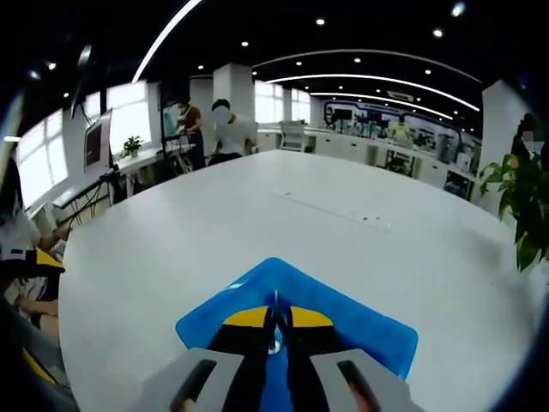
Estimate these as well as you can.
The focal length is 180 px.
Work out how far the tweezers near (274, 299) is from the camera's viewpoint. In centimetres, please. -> 19.1 centimetres
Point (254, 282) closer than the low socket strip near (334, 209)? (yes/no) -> yes
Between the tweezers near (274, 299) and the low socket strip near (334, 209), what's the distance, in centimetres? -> 27.4 centimetres
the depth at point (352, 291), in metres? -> 0.209 metres
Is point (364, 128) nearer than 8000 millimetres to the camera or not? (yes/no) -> yes
